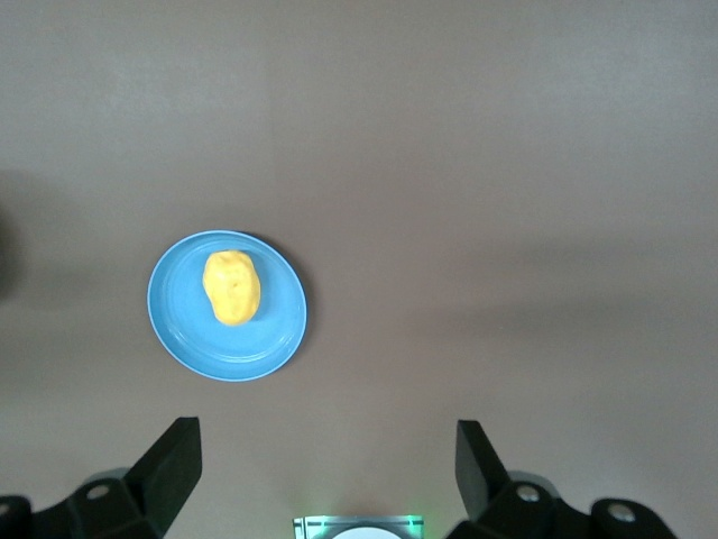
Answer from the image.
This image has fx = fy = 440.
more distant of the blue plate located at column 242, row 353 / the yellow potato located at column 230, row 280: the blue plate
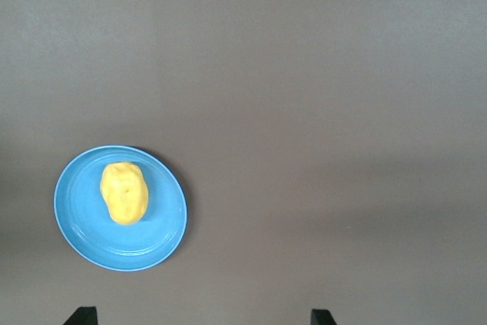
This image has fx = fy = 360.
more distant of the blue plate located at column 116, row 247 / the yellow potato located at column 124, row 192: the blue plate
